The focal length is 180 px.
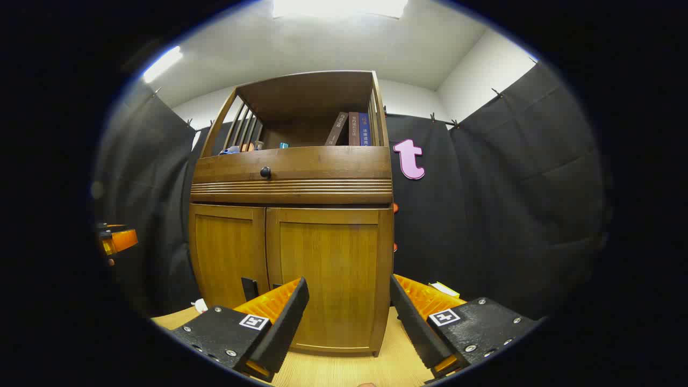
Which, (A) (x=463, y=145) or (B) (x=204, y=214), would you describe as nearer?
(B) (x=204, y=214)

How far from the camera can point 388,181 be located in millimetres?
386

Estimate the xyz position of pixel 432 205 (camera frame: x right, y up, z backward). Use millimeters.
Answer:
(530, -52, -946)

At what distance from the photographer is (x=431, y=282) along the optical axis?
0.85 meters

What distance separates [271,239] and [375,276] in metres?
0.26

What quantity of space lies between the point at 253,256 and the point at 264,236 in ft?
0.23

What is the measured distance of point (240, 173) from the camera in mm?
384

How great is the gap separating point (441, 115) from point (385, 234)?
2.19 meters

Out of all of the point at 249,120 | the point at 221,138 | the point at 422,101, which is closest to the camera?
the point at 249,120

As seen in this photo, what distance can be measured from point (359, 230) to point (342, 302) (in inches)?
8.17

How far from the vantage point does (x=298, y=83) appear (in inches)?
21.68

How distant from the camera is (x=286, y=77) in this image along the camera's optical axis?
1.651 feet

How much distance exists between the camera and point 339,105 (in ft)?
2.35

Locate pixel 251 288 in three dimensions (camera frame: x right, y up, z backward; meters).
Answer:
(-0.225, -0.247, -0.313)

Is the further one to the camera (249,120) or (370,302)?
(249,120)

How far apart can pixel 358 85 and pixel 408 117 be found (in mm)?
695

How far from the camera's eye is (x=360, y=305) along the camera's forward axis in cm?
33.4

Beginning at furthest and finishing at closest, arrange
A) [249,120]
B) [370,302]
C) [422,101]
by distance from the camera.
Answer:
[422,101], [249,120], [370,302]

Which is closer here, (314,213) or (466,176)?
(314,213)

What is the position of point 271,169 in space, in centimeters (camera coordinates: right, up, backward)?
(-18.1, 7.9, -38.8)

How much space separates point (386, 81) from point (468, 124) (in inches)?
61.80

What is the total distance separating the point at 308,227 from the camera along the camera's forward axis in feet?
1.19

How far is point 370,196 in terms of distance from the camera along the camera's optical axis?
1.227 ft
